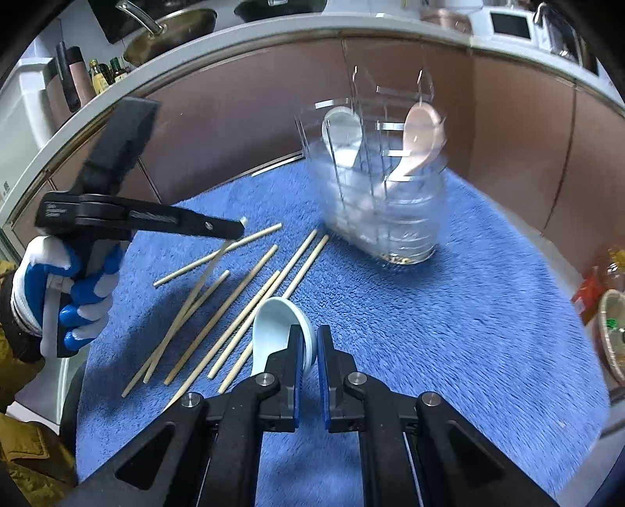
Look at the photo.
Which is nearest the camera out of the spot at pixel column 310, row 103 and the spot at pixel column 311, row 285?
spot at pixel column 311, row 285

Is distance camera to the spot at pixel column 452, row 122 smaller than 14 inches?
No

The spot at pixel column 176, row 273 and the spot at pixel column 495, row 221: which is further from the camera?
spot at pixel column 176, row 273

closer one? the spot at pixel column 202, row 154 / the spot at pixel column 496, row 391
spot at pixel column 496, row 391

